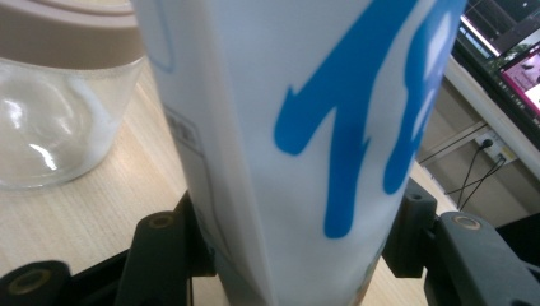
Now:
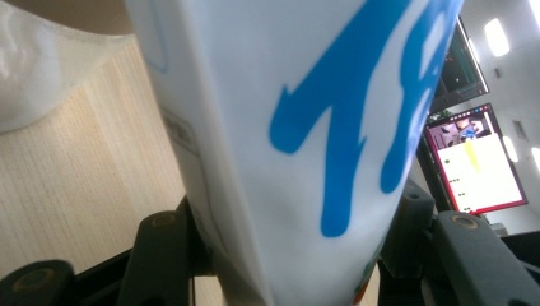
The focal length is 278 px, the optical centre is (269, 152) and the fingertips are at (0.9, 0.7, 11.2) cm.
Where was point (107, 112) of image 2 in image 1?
[154, 144]
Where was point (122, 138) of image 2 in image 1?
[170, 162]
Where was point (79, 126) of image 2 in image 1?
[133, 160]
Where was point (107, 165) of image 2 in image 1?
[162, 188]
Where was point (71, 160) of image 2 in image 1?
[132, 188]
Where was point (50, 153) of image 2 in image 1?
[115, 186]
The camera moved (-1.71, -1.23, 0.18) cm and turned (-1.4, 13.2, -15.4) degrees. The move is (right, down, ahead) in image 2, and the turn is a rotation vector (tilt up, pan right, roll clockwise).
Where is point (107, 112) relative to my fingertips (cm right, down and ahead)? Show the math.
In image 1: (154, 144)
Lens distortion: small
With the camera's turn undone = (154, 144) rotated by (1.4, -13.2, 15.4) degrees = (78, 92)
Shift in x = 78 - 107 = -29 px
Pixels from centre = 78 - 269 = -191 px
Depth = (focal length * move right - pixels from centre * move ahead) / shift = (278 * (-1.71) - (-191) * 0.18) / (-29) = (-475.38 - (-34.38)) / (-29) = -441 / (-29) = 15.2 cm
Right of the camera = (x - centre x) * depth / focal length = (107 - 269) * 15.2 / 278 = -8.9 cm
Down from the camera = (y - centre y) * depth / focal length = (112 - 152) * 15.2 / 278 = -2.2 cm
From the fingertips = (right, down, depth) - fingertips = (-8.9, -2.2, 15.2) - (0.9, 0.7, 11.2) = (-9.8, -2.9, 4.0) cm
Between the fingers? no
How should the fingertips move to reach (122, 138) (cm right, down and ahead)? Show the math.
In image 1: (170, 162)
Lens distortion: small
With the camera's turn undone = (170, 162) rotated by (1.4, -13.2, 15.4) degrees = (93, 117)
Shift in x = 93 - 122 = -29 px
Pixels from centre = 93 - 269 = -176 px
Depth = (focal length * move right - pixels from centre * move ahead) / shift = (278 * (-1.71) - (-176) * 0.18) / (-29) = (-475.38 - (-31.68)) / (-29) = -443.7 / (-29) = 15.3 cm
Right of the camera = (x - centre x) * depth / focal length = (122 - 269) * 15.3 / 278 = -8.1 cm
Down from the camera = (y - centre y) * depth / focal length = (138 - 152) * 15.3 / 278 = -0.8 cm
From the fingertips = (right, down, depth) - fingertips = (-8.1, -0.8, 15.3) - (0.9, 0.7, 11.2) = (-9.0, -1.5, 4.1) cm
Between the fingers? no
